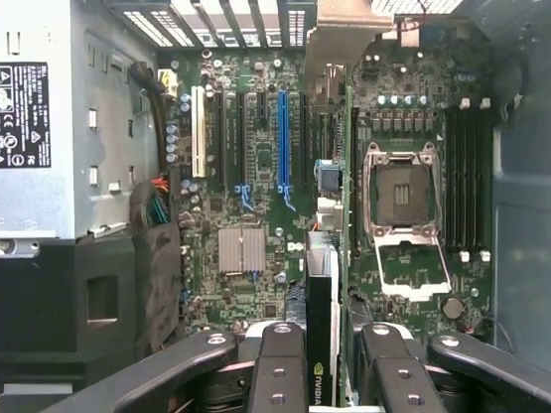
With the camera turning rightward, would whatever is at the centre of the current view leave the shot earlier or later than the CPU socket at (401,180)? earlier
Viewed in portrait after a clockwise quarter-turn, does the CPU socket lie toward the top or bottom? bottom
